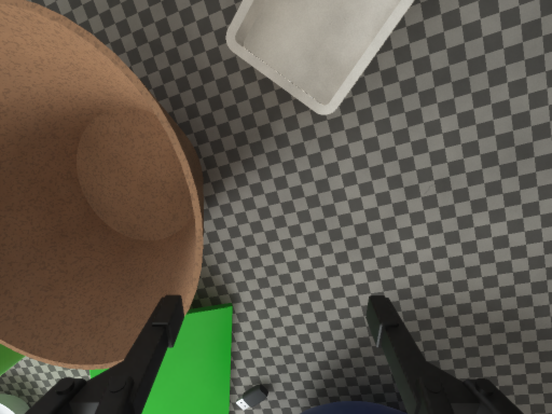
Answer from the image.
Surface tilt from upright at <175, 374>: 58°
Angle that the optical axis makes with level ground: 70°
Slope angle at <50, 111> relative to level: 66°
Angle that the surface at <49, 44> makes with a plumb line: 24°
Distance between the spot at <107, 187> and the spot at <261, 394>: 24.7 cm
